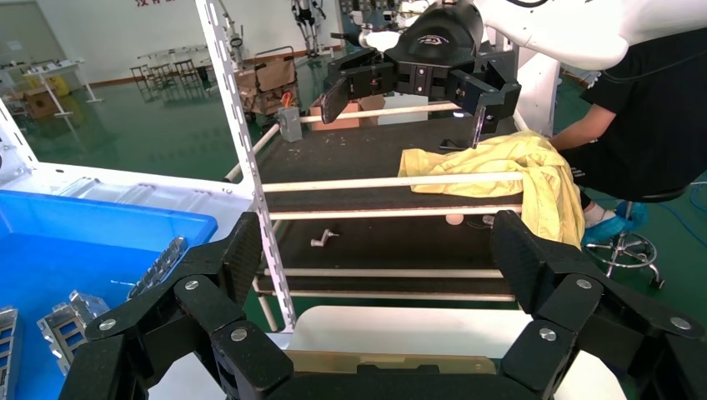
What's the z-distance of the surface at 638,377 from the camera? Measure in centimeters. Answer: about 9.6 centimeters
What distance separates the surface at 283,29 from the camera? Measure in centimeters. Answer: about 525.9 centimeters
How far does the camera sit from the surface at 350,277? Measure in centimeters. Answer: about 147.6 centimeters
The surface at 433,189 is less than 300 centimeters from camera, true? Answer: yes
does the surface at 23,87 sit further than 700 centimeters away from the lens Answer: no
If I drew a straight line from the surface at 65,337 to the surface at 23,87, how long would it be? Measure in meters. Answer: about 6.359 meters
